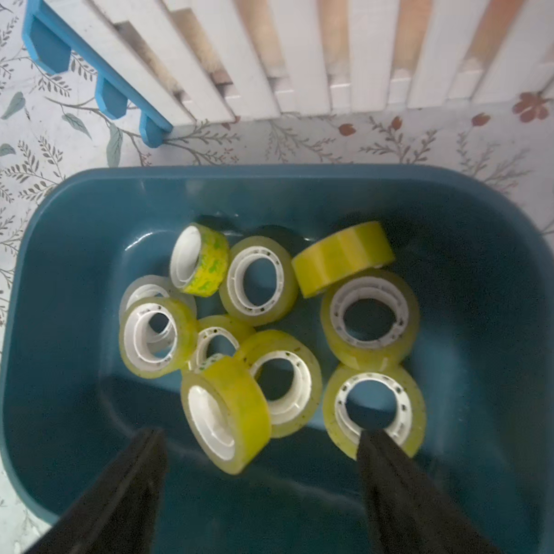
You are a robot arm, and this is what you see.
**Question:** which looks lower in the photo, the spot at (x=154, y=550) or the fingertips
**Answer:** In the photo, the spot at (x=154, y=550) appears lower than the fingertips.

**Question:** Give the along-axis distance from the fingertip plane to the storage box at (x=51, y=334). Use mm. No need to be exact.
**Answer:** Roughly 87mm ahead of the tips.

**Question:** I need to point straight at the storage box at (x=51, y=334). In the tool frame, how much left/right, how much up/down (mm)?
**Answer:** Shift 126mm left and 27mm down.

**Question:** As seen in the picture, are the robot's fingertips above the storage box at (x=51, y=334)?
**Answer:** No.

